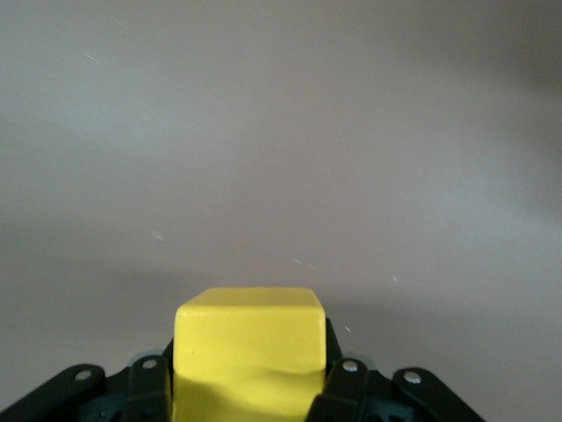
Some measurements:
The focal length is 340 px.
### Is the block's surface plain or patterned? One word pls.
Plain

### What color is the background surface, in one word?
Grey

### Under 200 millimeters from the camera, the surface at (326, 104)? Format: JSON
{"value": false}

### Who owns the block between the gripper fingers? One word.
Unknown

